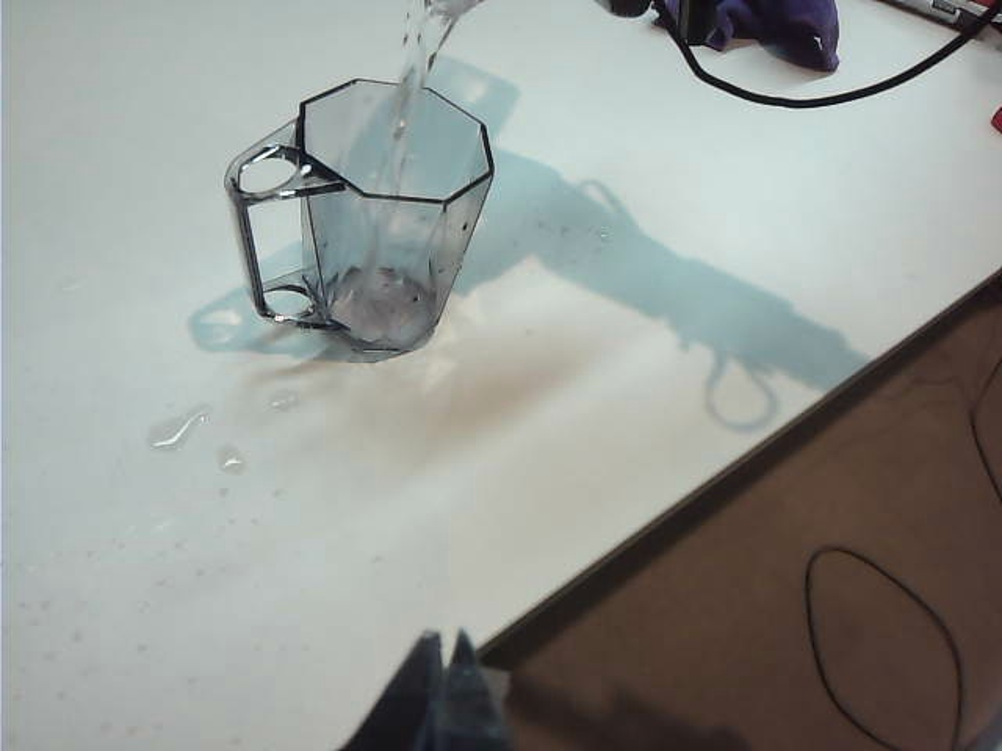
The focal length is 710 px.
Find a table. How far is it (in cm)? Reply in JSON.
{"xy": [470, 470], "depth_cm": 32.5}
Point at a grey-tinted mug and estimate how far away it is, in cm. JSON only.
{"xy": [384, 218], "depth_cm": 28.5}
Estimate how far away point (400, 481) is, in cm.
31.4
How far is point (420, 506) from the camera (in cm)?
30.9
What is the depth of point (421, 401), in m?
0.34
